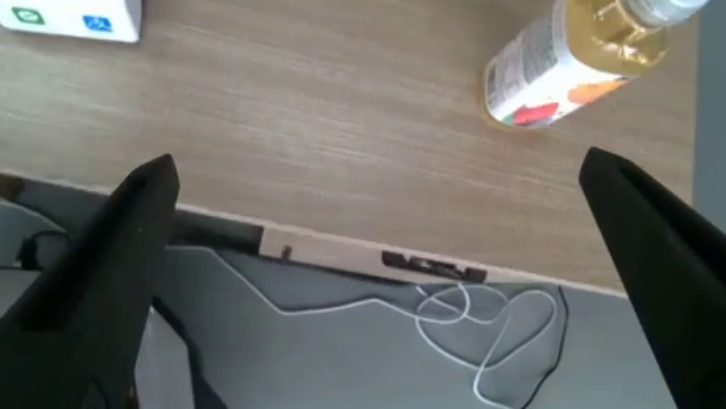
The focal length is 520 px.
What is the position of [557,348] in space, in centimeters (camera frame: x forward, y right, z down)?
(123.6, 45.3, 33.5)

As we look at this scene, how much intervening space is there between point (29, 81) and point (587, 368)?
1266mm

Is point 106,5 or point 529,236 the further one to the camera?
point 529,236

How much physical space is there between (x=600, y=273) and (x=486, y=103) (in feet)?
0.558

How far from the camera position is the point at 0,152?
342mm

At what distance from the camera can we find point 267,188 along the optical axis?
0.382 meters

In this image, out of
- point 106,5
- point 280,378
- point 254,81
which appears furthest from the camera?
point 280,378

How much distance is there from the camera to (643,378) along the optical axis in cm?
127.6

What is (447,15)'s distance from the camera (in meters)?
0.442

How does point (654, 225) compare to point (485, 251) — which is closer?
point (654, 225)

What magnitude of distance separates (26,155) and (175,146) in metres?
0.101

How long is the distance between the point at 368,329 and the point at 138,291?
42.40 inches

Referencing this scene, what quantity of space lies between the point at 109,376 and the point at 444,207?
0.349m

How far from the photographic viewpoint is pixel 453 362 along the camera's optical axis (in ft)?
3.845

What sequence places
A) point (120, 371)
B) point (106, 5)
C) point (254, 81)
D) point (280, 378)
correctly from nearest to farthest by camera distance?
point (120, 371), point (106, 5), point (254, 81), point (280, 378)

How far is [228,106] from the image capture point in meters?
0.385

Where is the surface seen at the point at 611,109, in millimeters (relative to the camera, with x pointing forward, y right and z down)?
(469, 220, -85)

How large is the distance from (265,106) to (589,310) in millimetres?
1124

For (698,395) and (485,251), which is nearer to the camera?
(698,395)

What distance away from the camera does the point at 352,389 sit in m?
1.111

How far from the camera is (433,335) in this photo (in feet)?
3.840

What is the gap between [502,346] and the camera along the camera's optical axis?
120.4 centimetres

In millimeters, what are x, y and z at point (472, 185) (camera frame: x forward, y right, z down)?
(422, 88, -16)
